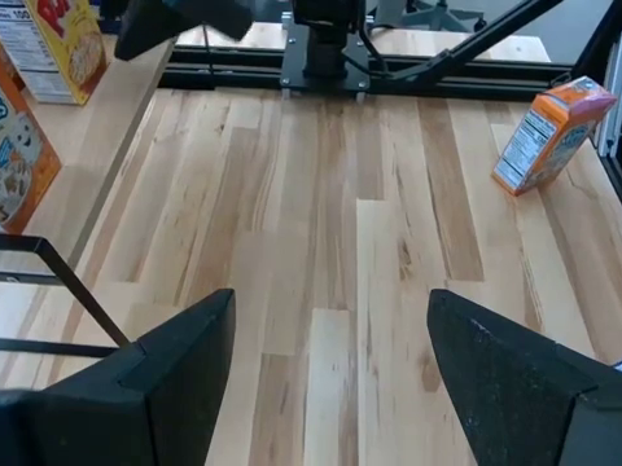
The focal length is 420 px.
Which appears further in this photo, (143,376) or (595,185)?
(595,185)

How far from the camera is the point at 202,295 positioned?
41.7 centimetres

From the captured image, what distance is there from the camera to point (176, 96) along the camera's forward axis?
60.4 centimetres

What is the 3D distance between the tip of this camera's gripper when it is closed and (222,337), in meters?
0.03

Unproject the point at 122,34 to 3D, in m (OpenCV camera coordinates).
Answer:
(-0.128, -0.135, 0.280)

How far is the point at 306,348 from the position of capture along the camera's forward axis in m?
0.39

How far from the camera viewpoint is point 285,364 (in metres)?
0.38

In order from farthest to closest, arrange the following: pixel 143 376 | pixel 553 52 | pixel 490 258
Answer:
pixel 553 52 > pixel 490 258 > pixel 143 376

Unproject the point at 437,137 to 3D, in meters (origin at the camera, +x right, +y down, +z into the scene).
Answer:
(0.169, -0.127, 0.567)

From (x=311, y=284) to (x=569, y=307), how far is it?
260 millimetres

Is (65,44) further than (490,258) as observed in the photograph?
No

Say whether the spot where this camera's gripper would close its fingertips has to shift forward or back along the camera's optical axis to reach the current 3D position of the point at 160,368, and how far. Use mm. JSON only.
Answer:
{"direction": "back", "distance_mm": 46}

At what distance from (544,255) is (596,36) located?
0.31 m

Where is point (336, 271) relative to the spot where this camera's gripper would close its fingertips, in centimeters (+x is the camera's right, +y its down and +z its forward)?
(1.9, 2.0, 33.1)

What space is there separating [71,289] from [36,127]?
0.377ft

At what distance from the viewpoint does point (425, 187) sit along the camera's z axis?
0.51 m

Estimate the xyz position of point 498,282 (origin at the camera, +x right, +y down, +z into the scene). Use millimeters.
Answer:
(194, 52, 439)

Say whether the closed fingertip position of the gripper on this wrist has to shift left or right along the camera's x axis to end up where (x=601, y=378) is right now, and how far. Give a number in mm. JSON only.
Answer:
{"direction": "right", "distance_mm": 36}

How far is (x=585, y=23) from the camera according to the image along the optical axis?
0.61 metres

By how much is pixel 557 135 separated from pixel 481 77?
0.792 feet

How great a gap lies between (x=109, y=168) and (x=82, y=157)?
2.7 cm

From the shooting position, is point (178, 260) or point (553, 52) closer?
point (178, 260)

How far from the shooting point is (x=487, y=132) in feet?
1.90

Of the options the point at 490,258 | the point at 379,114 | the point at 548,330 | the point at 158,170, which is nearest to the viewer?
the point at 548,330

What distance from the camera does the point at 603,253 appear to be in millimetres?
465

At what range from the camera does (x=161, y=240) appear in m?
0.46

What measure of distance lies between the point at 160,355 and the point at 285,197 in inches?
17.05
